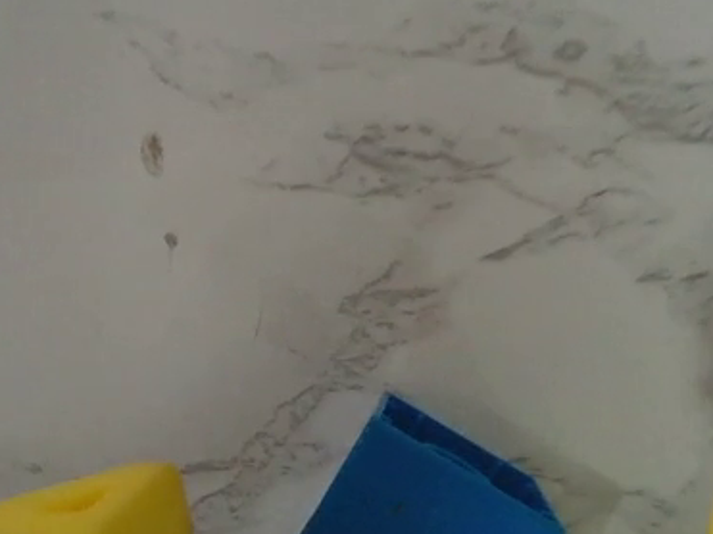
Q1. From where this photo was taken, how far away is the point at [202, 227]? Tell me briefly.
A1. Around 0.140 meters.

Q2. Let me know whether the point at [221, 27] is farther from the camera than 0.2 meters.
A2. No.

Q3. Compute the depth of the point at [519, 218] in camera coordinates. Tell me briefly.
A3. Its depth is about 0.135 meters.

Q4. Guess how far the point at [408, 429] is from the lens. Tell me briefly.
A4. The point at [408, 429] sits about 0.126 meters away.

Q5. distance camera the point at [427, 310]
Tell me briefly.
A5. Somewhere near 0.135 meters.

